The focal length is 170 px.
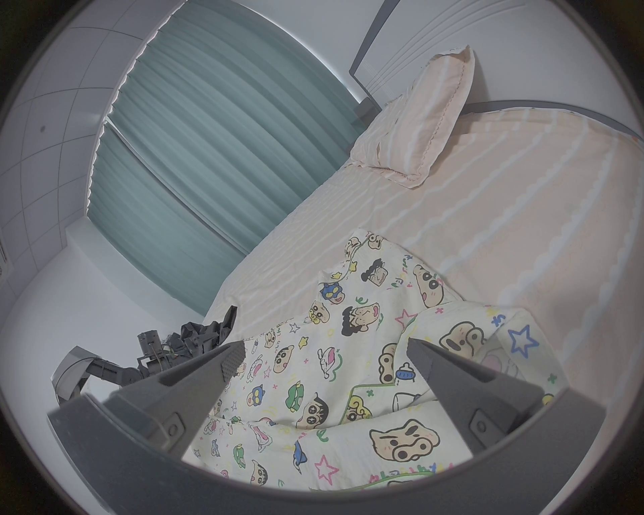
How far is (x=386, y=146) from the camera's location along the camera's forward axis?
417mm

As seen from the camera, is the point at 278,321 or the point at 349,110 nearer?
the point at 278,321

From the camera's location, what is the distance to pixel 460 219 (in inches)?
8.14

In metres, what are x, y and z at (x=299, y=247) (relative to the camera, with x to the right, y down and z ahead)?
(-0.079, -0.037, 0.605)

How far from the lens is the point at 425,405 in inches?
4.04

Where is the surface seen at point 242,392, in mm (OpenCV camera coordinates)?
(-171, 287, 295)

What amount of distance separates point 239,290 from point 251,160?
1.104 meters

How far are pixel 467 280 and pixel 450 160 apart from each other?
31.4 cm

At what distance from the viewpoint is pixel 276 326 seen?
1.234ft

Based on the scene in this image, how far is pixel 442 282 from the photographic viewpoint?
16.1 cm

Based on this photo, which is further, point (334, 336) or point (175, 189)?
point (175, 189)

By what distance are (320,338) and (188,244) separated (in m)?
2.075

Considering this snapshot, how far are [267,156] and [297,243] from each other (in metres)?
1.087

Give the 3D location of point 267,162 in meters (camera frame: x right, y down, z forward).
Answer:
(-0.455, -0.811, 1.320)

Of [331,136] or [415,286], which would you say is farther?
[331,136]

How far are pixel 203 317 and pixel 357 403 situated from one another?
2.937 m

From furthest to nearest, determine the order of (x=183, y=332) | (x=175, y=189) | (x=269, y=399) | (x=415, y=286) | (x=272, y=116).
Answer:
(x=175, y=189) > (x=272, y=116) > (x=183, y=332) > (x=269, y=399) > (x=415, y=286)

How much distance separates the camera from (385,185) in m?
0.432

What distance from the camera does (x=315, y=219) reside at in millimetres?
692

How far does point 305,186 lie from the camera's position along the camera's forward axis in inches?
57.36

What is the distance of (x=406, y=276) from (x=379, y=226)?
156 mm

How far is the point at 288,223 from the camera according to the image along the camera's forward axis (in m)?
1.059

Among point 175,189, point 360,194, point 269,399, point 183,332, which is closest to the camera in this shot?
point 269,399
